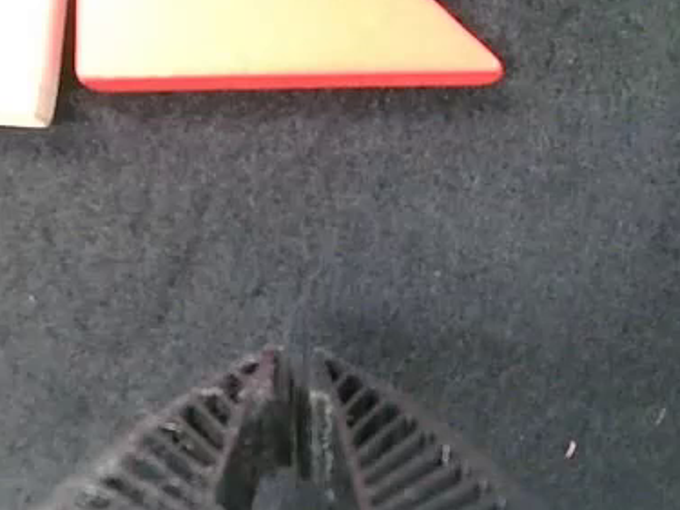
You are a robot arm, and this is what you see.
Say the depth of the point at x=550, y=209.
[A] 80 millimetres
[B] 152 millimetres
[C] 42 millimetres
B
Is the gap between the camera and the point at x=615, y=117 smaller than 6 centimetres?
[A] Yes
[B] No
B
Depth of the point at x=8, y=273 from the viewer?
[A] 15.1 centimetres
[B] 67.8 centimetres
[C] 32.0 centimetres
A
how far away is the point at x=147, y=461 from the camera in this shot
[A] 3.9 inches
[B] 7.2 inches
A
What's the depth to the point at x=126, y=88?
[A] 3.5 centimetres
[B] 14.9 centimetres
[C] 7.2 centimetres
B
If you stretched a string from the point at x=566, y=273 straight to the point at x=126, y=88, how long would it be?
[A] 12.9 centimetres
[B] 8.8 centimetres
B
